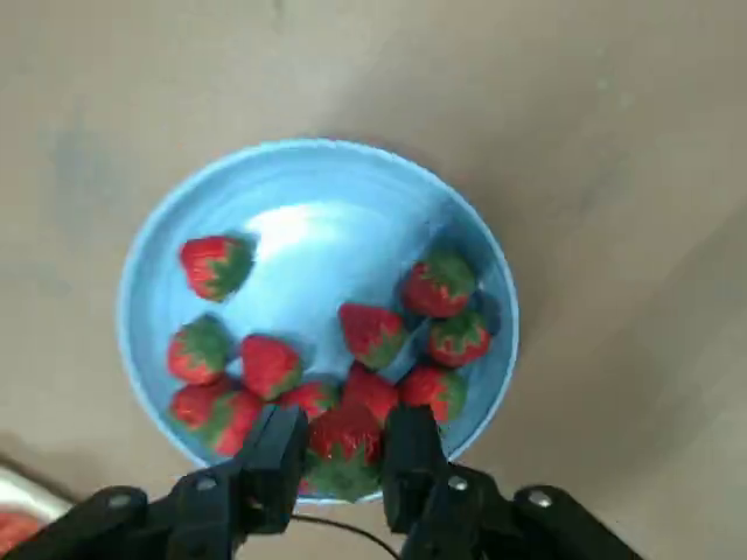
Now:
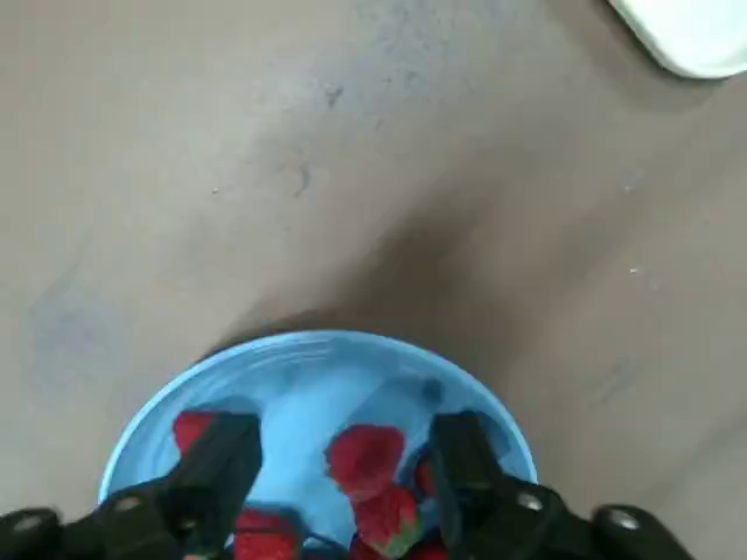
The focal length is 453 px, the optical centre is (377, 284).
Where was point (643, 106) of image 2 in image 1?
out of view
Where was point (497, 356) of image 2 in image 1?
[474, 181]
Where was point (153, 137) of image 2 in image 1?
out of view
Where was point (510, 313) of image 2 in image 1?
[483, 135]
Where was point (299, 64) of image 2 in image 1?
out of view
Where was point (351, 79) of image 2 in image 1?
out of view
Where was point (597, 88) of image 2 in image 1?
out of view
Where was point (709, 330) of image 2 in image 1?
[685, 147]
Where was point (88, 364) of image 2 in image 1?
[102, 205]
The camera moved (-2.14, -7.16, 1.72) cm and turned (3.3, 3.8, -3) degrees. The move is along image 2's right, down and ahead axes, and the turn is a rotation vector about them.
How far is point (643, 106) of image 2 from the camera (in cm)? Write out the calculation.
In image 1: out of view, so can't triangulate
Estimated depth ≈ 19.3 cm
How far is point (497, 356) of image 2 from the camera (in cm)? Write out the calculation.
In image 1: (474, 181)
Lens distortion: small
Without the rotation = (474, 181) rotated by (-3.3, -3.8, 3) degrees = (447, 213)
Shift in y = 213 − 356 = -143 px
Pixels from centre = 213 − 284 = -71 px
Depth = (focal length × move down − pixels from centre × move ahead) / shift = (453 × (-7.16) − (-71) × 1.72) / (-143) = (-3243.48 − (-122.12)) / (-143) = -3121.36 / (-143) = 21.8 cm
